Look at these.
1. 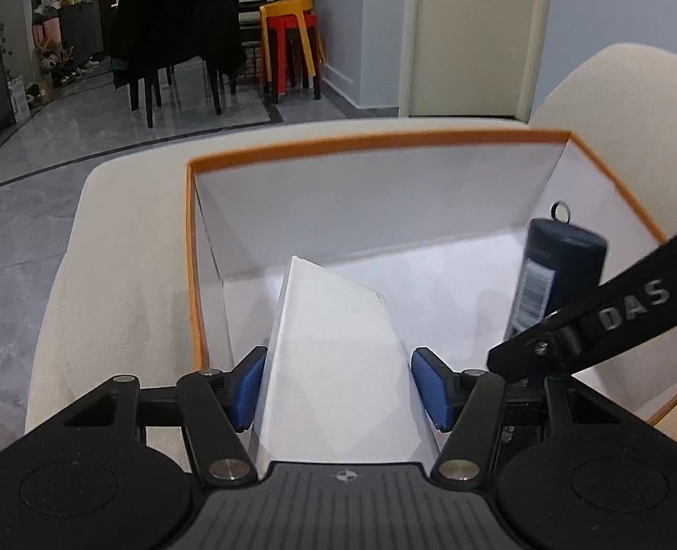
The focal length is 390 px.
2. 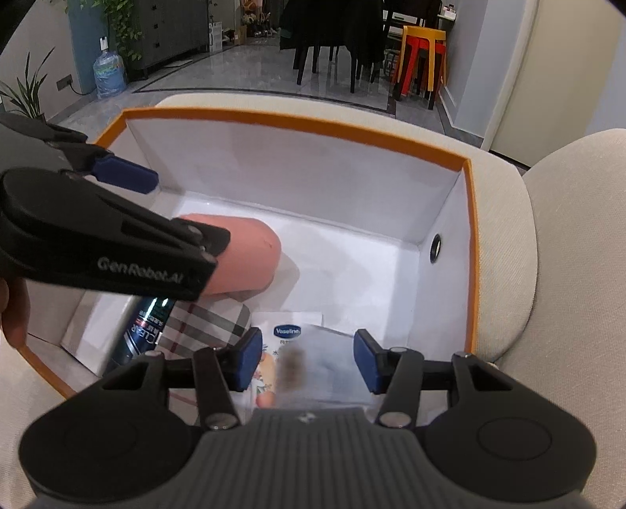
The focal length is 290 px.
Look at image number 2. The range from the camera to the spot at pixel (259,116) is 8 inches.
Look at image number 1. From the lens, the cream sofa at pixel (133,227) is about 13 inches away.
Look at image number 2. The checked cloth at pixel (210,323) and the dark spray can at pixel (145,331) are 2 inches apart.
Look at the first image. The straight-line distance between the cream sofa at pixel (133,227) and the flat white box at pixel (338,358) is 11 inches.
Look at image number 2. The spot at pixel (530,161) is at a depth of 55 inches.
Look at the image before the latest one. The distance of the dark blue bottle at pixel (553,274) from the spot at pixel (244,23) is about 101 inches.
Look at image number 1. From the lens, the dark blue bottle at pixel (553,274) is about 5 inches away.
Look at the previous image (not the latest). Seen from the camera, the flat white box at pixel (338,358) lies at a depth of 5 inches.
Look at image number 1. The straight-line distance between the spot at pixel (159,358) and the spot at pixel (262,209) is 6 inches.
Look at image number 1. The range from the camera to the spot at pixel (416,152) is 10 inches.
